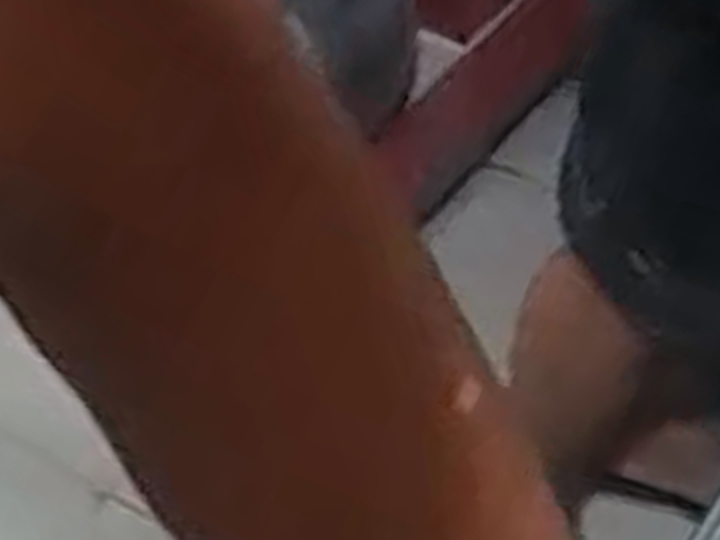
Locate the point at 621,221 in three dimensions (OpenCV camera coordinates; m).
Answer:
(0.157, -0.029, 0.867)

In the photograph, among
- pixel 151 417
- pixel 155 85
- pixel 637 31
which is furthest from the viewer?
pixel 637 31

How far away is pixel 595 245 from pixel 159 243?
26.81 inches

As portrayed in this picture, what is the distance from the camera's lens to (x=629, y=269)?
894mm

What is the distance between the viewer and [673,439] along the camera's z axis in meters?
1.230

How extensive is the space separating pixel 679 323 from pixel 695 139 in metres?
0.169

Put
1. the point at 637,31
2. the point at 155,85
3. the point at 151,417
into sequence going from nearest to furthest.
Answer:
the point at 155,85
the point at 151,417
the point at 637,31

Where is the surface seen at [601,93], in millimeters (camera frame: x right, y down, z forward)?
(133, -98, 795)

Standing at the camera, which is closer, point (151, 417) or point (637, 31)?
point (151, 417)

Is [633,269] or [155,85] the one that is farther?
[633,269]

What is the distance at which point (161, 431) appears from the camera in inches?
10.64

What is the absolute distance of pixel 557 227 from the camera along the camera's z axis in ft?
2.987

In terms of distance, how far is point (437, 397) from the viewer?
0.269 meters

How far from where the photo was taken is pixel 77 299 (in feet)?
0.836

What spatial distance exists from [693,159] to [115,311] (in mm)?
580

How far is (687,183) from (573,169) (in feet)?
0.269

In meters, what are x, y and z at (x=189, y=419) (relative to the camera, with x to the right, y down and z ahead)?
(-0.030, 0.026, 0.263)

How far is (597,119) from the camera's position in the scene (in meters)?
0.813

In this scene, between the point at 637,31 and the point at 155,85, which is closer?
the point at 155,85

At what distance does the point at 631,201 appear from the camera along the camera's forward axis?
0.848 metres

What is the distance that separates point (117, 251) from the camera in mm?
246

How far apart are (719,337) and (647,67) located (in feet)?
0.719
